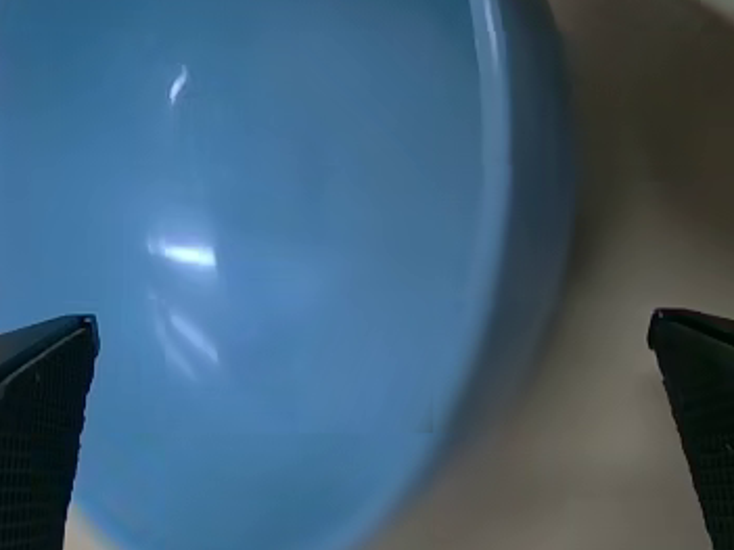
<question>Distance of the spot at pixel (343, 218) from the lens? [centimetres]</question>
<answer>16 centimetres.</answer>
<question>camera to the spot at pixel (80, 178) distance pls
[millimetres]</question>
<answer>176 millimetres.</answer>
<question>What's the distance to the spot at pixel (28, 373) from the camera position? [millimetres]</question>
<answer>76 millimetres.</answer>
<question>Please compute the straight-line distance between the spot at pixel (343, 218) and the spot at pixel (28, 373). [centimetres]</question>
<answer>9 centimetres.</answer>
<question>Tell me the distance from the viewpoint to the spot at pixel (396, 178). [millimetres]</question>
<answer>154 millimetres.</answer>
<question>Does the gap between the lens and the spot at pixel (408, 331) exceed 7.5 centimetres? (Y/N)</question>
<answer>Y.</answer>
